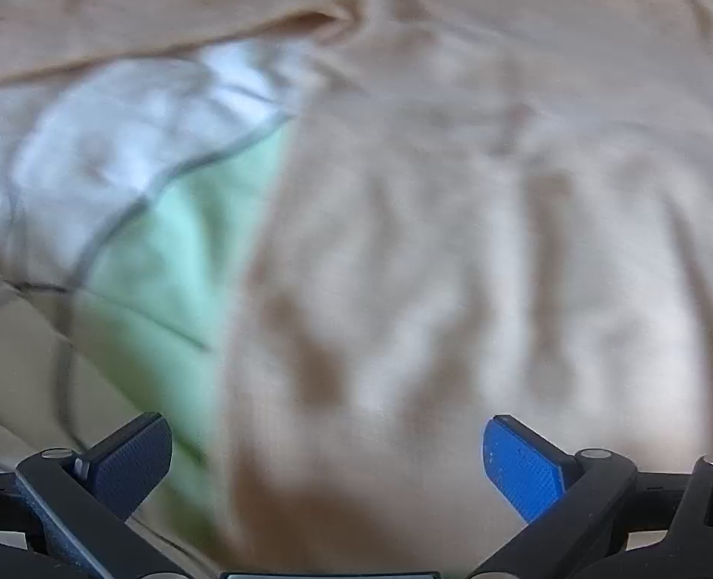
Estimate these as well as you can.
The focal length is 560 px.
Verify: pixel (1, 477) has smaller depth from the camera than pixel (569, 327). True or false? true
Verify: pixel (179, 336) has smaller depth from the camera than pixel (666, 506). True or false? false
Verify: pixel (120, 62) has smaller depth from the camera than pixel (642, 414). True or false? false
Please report the distance between the lens and pixel (571, 449). A rough figure will do. Don't use digits. seventeen centimetres
Say how far pixel (120, 62) is from pixel (666, 506). A rough figure will do. Don't use digits. thirty-two centimetres
In three-dimensional space, how far apart are pixel (569, 327) and pixel (1, 477)? A rough figure will do. Don't use digits. eighteen centimetres
